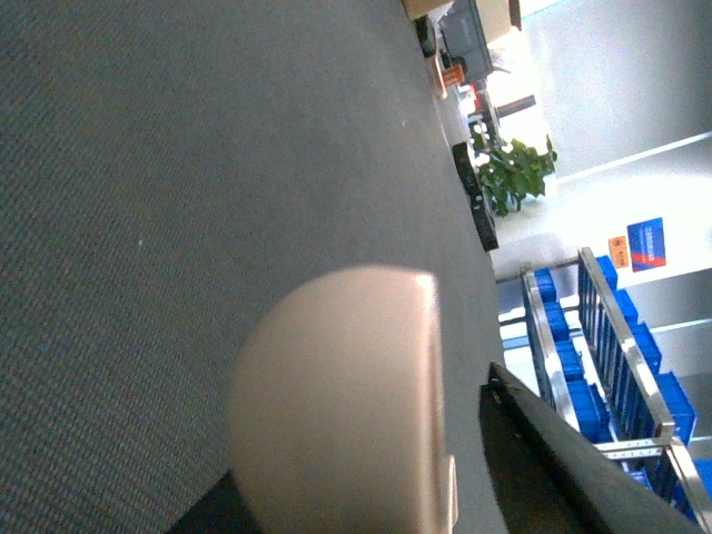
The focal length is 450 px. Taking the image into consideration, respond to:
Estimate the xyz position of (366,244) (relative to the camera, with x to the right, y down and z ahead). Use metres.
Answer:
(0.000, -0.025, 0.346)

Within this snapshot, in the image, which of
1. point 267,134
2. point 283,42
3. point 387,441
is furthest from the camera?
point 283,42

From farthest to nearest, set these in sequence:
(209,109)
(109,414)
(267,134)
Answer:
(267,134) → (209,109) → (109,414)

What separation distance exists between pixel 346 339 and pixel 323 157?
0.822 ft

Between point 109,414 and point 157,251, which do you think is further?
point 157,251

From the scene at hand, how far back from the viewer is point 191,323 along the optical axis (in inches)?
5.92

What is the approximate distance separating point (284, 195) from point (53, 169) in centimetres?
12.6

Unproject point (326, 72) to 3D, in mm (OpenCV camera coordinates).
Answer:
(-32, -163, 357)

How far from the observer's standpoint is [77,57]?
134mm

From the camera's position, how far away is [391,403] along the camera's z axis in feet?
0.228

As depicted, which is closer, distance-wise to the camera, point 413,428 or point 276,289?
point 413,428

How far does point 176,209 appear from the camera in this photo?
156mm

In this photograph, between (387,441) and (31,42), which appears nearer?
(387,441)

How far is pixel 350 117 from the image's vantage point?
0.388m

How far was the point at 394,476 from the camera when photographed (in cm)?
6.7

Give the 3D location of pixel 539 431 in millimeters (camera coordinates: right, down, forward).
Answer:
(29, 26, 74)

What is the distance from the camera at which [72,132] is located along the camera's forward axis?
12.6 centimetres

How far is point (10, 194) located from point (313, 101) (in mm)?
234

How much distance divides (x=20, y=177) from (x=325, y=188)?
0.198 metres

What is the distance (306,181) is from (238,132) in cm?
6.6

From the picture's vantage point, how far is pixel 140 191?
143 mm

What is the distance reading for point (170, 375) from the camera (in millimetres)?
138
